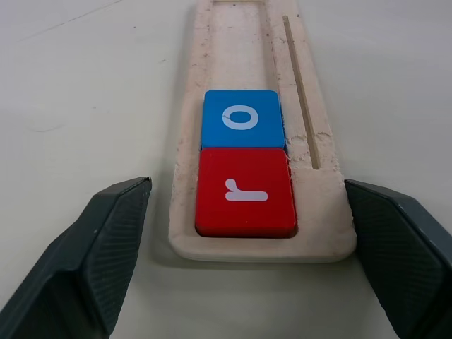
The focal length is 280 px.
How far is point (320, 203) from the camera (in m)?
0.090
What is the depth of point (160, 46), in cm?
15.4
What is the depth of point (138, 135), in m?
0.120
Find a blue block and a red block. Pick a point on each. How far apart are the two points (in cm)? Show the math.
Blue block: at (239, 118), depth ≈ 10.0 cm
Red block: at (244, 199), depth ≈ 8.5 cm
Offset across the image ≈ 2.8 cm
Depth offset = 10.0 - 8.5 = 1.5 cm
Straight-line distance = sqrt(offset across the image^2 + depth offset^2) = sqrt(2.8^2 + 1.5^2) = 3.2 cm
